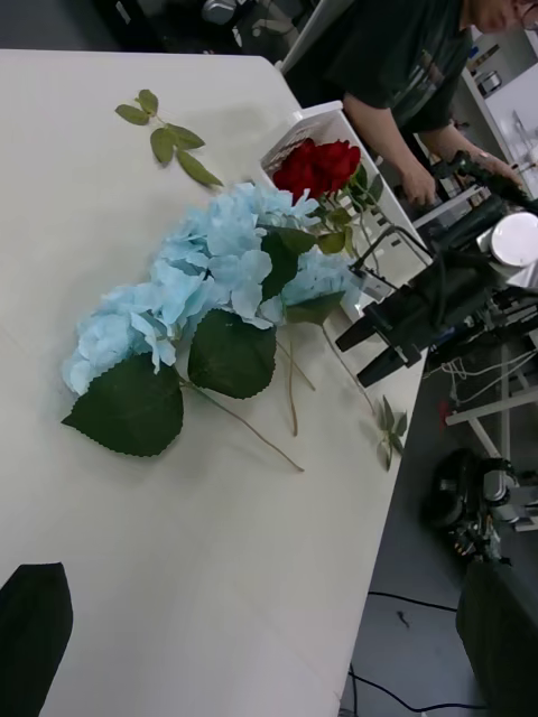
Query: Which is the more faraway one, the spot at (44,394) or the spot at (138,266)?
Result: spot at (138,266)
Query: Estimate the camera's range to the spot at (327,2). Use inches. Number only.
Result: 42
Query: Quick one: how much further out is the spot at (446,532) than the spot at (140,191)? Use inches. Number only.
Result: 67
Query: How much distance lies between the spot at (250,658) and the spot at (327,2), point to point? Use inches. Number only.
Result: 53
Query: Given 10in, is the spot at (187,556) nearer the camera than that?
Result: No.
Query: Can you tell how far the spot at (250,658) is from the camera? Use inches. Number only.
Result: 15
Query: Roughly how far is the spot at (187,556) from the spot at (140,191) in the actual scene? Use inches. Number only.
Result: 16
